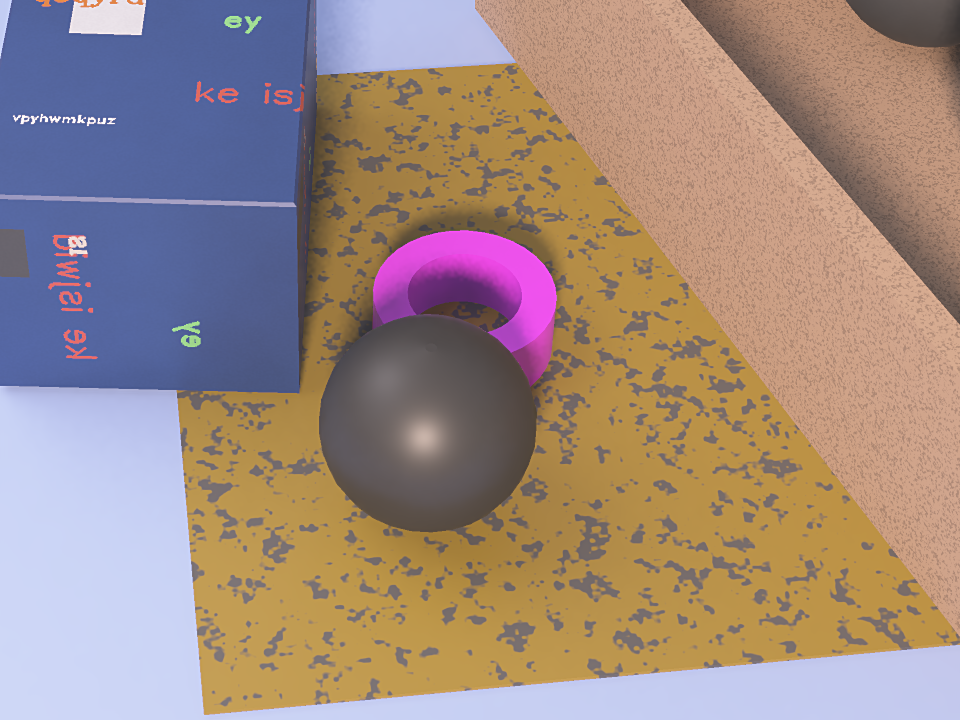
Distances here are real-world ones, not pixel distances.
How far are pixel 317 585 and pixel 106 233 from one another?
0.107 meters

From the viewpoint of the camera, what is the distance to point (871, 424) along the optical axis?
0.656 metres

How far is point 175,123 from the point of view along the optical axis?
2.175 feet

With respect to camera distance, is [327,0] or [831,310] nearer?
[831,310]

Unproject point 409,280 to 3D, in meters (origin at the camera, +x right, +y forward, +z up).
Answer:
(-0.020, 0.701, 0.022)

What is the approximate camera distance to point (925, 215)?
2.469 ft

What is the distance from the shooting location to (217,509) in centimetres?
66.6

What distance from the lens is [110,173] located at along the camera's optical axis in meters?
0.648

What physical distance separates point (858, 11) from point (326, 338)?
0.685 ft

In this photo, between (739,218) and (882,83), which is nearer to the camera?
(739,218)

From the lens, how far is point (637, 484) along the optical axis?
678mm

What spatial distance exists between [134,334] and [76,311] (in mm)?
17

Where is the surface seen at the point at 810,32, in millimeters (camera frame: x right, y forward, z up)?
(107, 811, 106)

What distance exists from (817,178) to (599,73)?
0.362 ft

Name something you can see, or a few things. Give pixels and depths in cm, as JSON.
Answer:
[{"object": "ball", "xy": [427, 423], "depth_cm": 62.3}]

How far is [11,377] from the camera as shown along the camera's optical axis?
0.690 metres

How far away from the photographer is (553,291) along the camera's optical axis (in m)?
0.701

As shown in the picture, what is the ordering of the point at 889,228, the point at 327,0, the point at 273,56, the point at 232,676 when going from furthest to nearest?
the point at 327,0 → the point at 889,228 → the point at 273,56 → the point at 232,676
